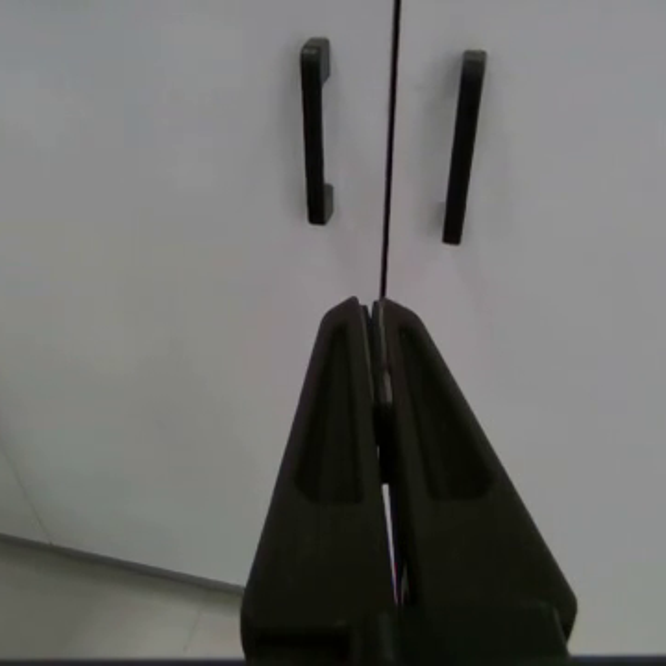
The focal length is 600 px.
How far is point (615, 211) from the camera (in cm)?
33.1
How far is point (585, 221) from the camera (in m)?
0.338
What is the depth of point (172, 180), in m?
0.384
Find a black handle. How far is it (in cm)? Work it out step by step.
Position in the image: (317, 49)
Endpoints: (315, 37), (317, 224)
Apparent span = √((317 − 315)² + (224 − 37)²) = 187 px
Physical span ≈ 9.9 cm
Depth = focal length × physical span / apparent span = 600 × 9.9 / 187 = 31.8 cm
